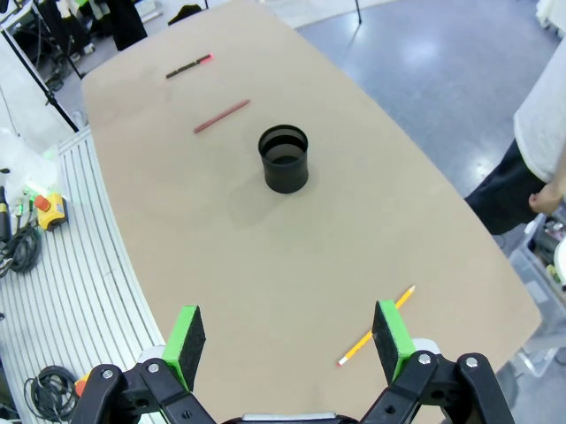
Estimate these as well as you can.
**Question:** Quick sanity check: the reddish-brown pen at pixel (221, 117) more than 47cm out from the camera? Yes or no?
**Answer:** Yes

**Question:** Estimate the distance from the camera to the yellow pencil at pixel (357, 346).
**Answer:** It's about 47.0cm away.

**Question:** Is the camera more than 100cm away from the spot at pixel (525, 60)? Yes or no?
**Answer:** Yes

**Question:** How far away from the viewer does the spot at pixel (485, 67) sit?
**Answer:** 195.4cm from the camera.

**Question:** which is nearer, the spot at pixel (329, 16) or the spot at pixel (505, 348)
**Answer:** The spot at pixel (505, 348) is closer to the camera.

